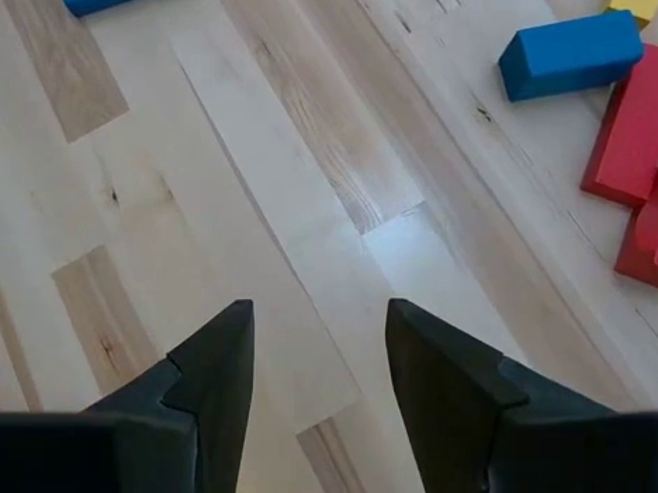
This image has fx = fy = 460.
<question>Once the picture is rotated 180 degrees, which would have the smaller top-origin y pixel value, the blue block at pixel (575, 55) or the wider red block at pixel (636, 132)?</question>
<answer>the wider red block</answer>
<question>Moving the wider red block at pixel (636, 132) the least distance sideways to touch a side border, which border, left or right, would it touch?</question>
<answer>right</answer>
